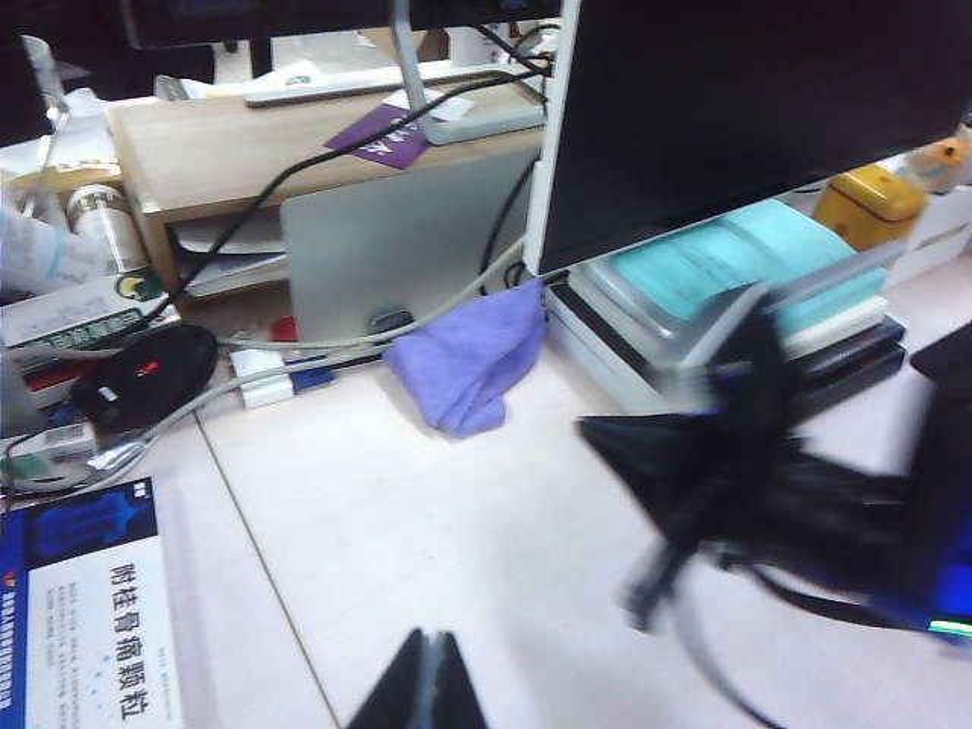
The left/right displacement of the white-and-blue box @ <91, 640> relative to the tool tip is 23.2 cm to the left.
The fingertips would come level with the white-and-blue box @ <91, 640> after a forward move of 21.1 cm.
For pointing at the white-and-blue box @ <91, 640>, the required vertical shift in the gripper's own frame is down.
